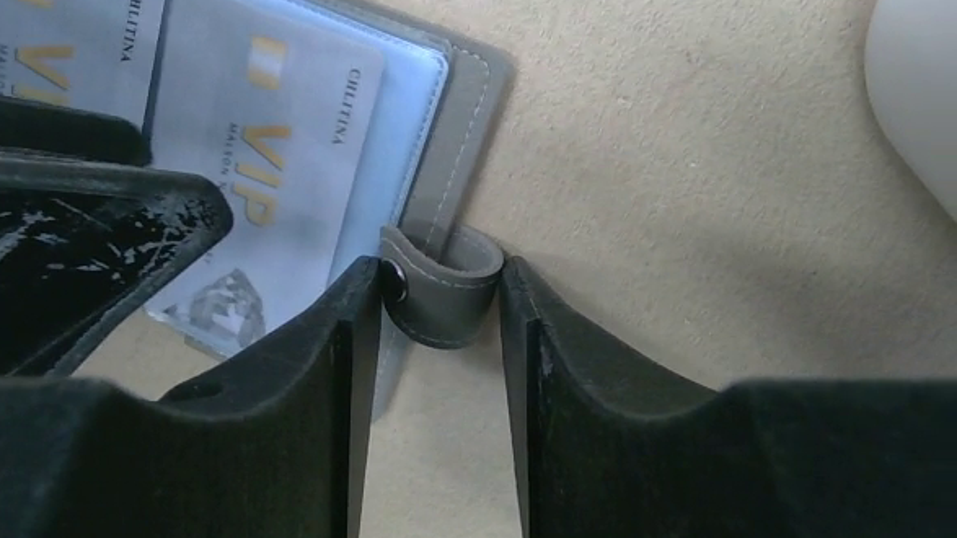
how far ahead along the gripper direction is the grey VIP card at (35, 15)
5.1 centimetres
What lateral offset separates the grey VIP card at (35, 15) from the gripper's fingertips?
9.9 centimetres left
